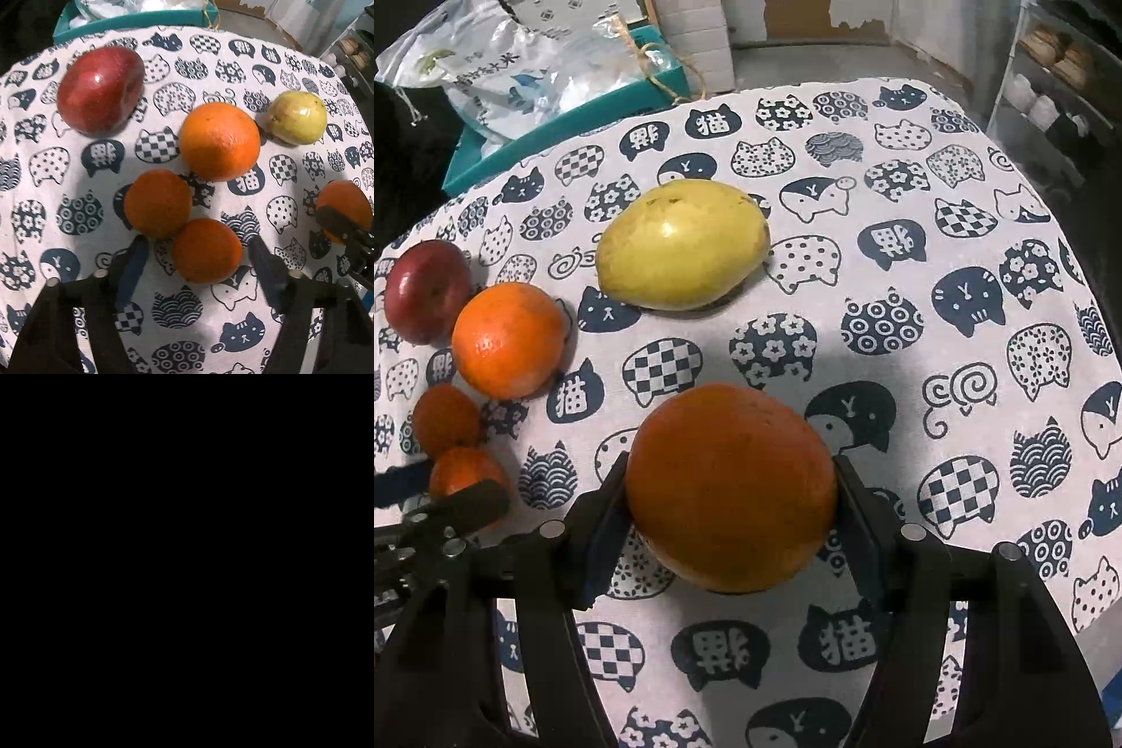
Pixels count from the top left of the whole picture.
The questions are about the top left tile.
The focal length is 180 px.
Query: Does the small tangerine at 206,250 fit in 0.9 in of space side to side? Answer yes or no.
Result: no
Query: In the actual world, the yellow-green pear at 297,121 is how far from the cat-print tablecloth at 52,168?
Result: 8.6 in
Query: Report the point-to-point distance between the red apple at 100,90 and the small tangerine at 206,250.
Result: 4.6 in
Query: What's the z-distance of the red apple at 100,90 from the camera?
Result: 3.4 in
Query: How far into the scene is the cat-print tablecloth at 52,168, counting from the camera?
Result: 4.5 in
